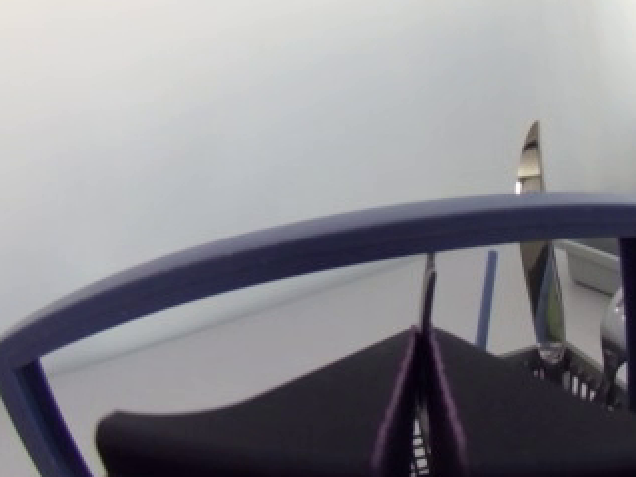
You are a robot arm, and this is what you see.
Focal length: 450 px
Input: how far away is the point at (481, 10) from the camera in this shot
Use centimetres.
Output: 66.4 centimetres.
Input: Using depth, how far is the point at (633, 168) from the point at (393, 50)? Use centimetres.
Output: 64.1 centimetres.
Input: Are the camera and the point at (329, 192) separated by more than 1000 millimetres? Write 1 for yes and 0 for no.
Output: 0
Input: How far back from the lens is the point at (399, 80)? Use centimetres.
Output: 65.2 centimetres.
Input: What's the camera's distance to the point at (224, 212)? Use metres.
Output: 0.620 metres.
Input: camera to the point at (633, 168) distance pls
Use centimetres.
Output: 83.5 centimetres.
